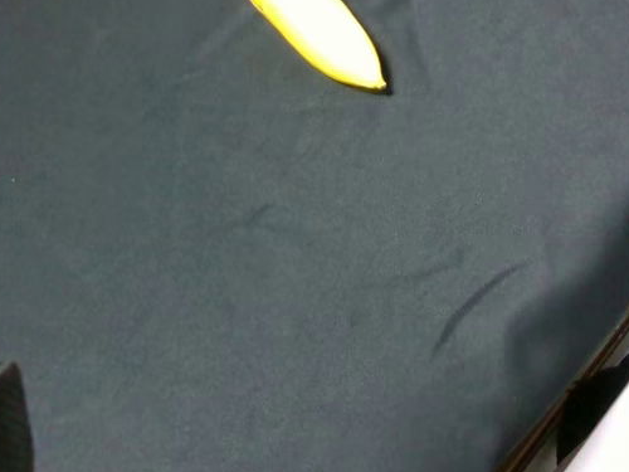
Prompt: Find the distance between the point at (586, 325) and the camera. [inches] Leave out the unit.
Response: 14

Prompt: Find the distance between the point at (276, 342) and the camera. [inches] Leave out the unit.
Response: 14

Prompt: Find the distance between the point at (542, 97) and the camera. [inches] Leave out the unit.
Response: 16

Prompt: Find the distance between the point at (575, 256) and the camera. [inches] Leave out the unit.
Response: 15

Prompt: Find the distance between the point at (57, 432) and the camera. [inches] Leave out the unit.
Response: 14

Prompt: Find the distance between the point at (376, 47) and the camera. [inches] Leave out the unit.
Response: 17

